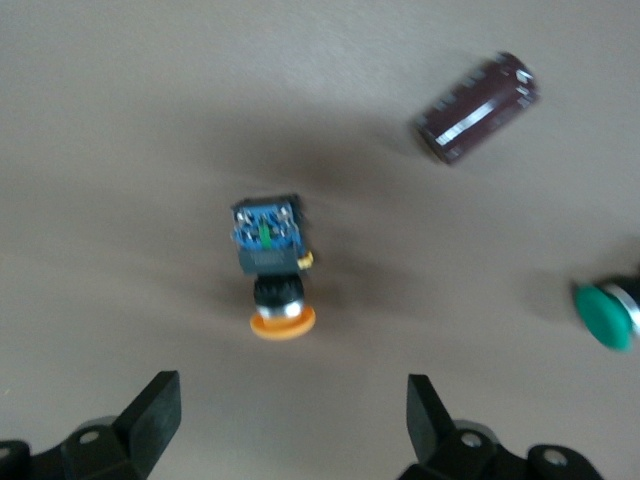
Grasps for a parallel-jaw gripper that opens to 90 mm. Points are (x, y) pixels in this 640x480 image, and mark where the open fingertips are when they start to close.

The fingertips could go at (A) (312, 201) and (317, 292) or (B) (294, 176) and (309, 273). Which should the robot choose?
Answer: B

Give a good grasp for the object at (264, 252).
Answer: [[225, 233], [325, 225]]

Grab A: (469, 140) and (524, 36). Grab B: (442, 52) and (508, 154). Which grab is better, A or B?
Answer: B

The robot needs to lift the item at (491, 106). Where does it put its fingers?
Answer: [[441, 69], [497, 148]]

